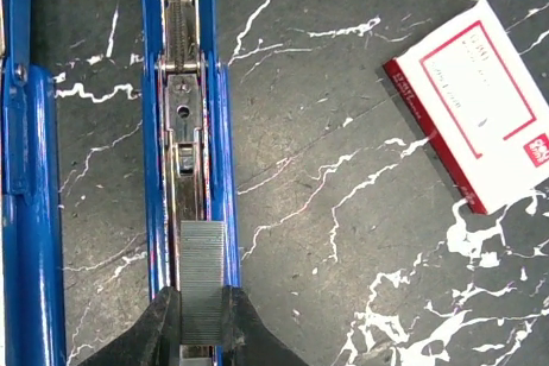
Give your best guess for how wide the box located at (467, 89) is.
4.1 cm
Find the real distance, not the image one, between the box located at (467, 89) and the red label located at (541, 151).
3.6 cm
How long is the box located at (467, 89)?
6.8 cm
